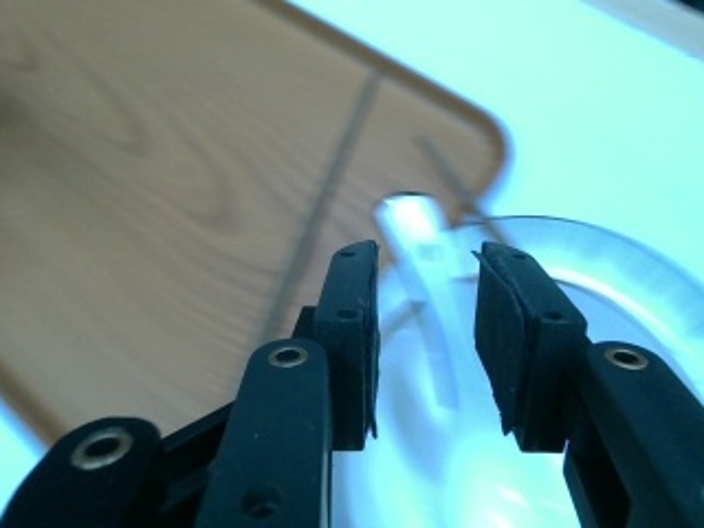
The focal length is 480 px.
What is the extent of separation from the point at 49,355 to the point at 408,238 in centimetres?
17.2

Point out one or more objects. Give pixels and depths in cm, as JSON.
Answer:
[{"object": "bowl", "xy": [680, 306], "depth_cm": 20.4}]

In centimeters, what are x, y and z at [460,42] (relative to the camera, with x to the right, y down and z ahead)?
(7.5, -15.1, 32.2)

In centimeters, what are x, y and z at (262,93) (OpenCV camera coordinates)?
(-5.4, -10.4, 29.5)

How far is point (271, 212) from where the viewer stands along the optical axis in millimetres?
254

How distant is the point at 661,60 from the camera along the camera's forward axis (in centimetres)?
31.7

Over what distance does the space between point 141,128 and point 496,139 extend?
20.4 centimetres

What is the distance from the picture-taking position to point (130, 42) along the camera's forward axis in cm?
31.7

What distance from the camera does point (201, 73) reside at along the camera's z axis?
30.4 centimetres

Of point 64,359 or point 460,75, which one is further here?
point 460,75

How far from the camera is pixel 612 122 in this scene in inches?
11.38

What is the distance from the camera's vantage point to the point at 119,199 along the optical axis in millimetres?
258

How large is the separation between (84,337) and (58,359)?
0.043 feet

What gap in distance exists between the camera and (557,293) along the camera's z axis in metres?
0.08

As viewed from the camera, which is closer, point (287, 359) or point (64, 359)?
point (287, 359)

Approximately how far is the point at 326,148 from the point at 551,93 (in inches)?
6.00

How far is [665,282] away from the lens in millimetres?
208

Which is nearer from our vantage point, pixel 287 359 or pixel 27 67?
pixel 287 359
